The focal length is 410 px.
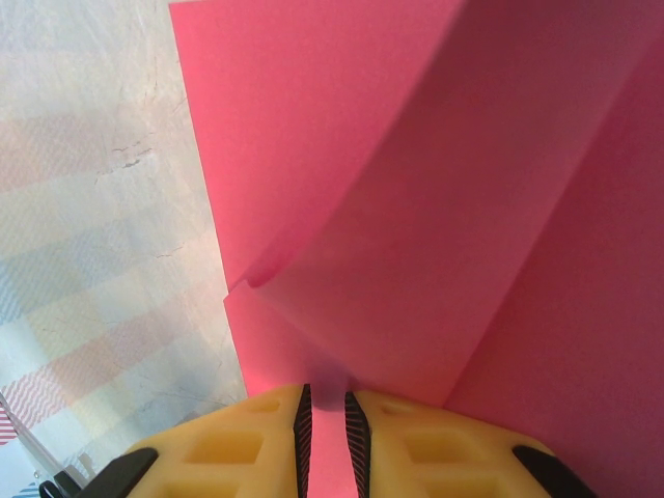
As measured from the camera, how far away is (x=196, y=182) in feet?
0.317

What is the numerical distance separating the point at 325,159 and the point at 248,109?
0.018 metres

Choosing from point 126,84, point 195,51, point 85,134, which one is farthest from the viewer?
point 85,134

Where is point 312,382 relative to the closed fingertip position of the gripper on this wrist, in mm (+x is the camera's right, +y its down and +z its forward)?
(-5, -4, 4)

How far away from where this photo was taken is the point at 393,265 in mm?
68

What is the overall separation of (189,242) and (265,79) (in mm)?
55

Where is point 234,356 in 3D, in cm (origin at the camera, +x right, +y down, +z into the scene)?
(-2.7, 3.1, 11.8)

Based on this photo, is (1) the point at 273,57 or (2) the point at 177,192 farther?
(2) the point at 177,192

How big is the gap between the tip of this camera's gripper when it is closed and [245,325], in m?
0.030

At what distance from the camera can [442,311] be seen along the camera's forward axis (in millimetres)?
66

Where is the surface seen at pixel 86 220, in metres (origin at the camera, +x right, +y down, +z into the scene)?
(-0.086, -0.011, 0.145)

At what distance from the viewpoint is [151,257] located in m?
0.125

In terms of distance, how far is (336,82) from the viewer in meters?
0.061

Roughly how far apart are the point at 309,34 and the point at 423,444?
68 millimetres

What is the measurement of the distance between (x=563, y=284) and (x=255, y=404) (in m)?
0.057

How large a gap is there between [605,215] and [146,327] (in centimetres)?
14.6

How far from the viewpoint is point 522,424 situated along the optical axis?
0.218 feet

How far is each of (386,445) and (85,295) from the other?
0.534ft

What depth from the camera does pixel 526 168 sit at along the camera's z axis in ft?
0.166

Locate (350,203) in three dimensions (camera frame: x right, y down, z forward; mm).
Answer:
(4, -8, 68)

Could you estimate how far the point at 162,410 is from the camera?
17.5cm

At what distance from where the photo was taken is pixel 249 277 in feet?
0.310

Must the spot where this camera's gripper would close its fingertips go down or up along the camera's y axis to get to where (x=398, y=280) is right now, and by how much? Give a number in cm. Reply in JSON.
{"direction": "up", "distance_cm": 3.0}

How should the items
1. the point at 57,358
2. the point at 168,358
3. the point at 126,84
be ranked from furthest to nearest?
the point at 57,358, the point at 168,358, the point at 126,84

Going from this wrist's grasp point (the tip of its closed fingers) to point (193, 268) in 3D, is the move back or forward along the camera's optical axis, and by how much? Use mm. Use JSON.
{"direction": "forward", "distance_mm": 20}

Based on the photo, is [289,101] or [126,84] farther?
[126,84]

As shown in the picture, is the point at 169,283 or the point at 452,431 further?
the point at 169,283
